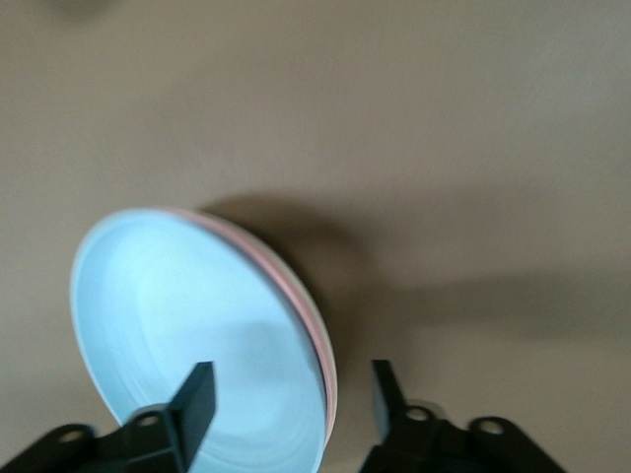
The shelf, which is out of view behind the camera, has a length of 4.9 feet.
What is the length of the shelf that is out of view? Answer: 4.9 feet
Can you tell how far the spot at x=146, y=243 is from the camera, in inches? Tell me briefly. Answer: Somewhere near 8.7 inches.
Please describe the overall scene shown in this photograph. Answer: A light blue round dish lies against a pinkish one on a plain, beige-grey surface, with shadows falling to the right. Two black gripper fingers reach in from the bottom edge. The image is somewhat blurry.
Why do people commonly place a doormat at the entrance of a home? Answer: A doormat allows people to wipe dirt and moisture from their shoes before they enter.
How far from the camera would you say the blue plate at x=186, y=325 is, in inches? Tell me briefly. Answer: 9.3 inches, roughly.
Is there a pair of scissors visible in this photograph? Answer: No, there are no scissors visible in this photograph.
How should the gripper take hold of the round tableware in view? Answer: It should pinch the rim gently and keep the pieces level while lifting, so that they do not slip apart.
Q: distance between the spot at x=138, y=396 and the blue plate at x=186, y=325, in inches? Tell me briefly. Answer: About 2.5 inches apart.
